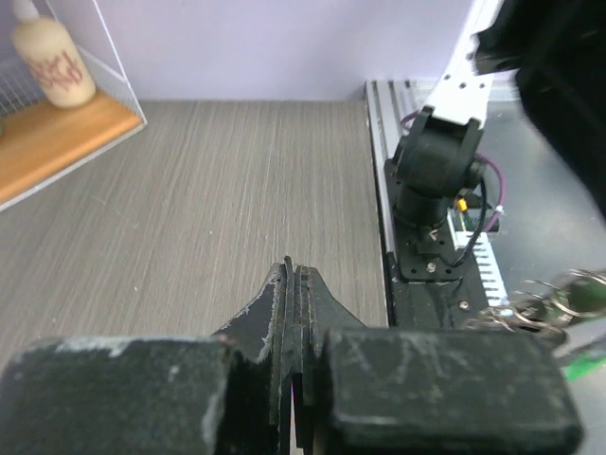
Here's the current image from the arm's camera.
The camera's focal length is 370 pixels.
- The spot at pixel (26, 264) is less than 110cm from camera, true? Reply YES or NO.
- YES
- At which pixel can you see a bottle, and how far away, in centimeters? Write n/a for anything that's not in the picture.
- (52, 62), 56.1cm
